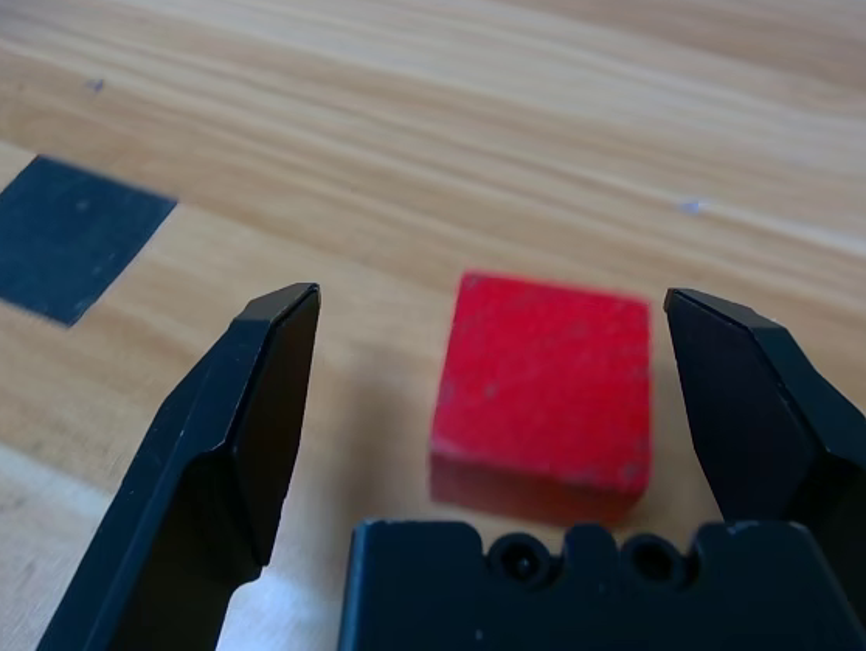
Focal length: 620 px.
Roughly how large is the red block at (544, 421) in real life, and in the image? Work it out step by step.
True span: about 5.0 cm
Opposite edges: (529, 519), (567, 286)
Apparent span = sqrt((567 - 529)^2 + (519 - 286)^2) = 236 px
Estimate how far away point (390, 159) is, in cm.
20.4
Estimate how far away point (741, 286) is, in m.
0.170
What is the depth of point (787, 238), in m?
0.179
